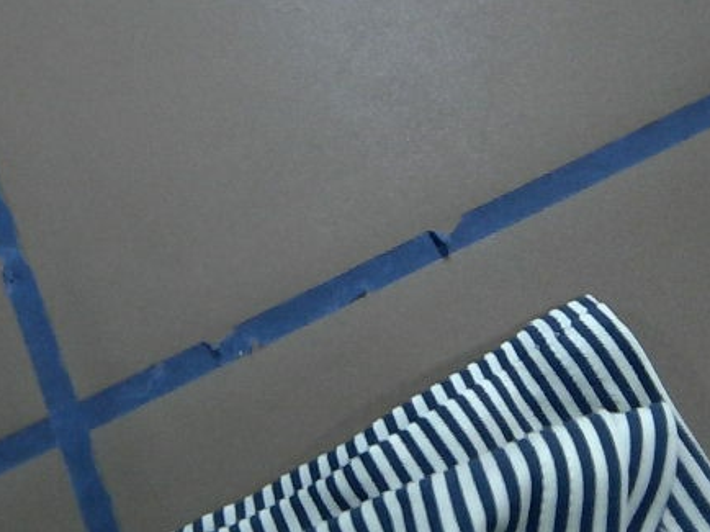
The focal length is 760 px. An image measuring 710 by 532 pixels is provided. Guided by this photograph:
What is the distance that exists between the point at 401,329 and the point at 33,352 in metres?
0.12

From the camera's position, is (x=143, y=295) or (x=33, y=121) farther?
(x=33, y=121)

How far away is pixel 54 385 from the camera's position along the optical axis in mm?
234

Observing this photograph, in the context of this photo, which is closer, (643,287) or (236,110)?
(643,287)

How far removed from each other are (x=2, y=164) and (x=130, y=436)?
0.11 metres

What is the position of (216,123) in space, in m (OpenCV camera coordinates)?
(-0.048, -0.049, 0.257)

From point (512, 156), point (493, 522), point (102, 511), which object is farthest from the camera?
point (512, 156)

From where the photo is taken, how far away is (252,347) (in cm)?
23.3

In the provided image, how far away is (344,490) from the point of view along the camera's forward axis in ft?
0.69

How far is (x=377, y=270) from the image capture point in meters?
0.24

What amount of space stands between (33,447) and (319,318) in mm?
96

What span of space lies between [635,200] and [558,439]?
0.270ft

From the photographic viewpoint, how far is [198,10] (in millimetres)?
271

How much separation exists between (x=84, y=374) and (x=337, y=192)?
99 mm

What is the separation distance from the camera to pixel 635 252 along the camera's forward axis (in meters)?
0.23

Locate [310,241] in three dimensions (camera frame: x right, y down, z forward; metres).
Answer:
(-0.014, -0.008, 0.242)

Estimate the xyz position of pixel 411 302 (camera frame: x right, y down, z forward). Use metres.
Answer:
(0.017, 0.011, 0.234)

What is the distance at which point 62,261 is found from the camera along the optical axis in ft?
0.81

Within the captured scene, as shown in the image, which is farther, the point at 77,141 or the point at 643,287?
the point at 77,141

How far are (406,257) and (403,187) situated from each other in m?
0.02

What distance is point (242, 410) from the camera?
0.747 ft

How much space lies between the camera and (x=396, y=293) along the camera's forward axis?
234 mm

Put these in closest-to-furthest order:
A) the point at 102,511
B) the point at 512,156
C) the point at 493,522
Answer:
1. the point at 493,522
2. the point at 102,511
3. the point at 512,156
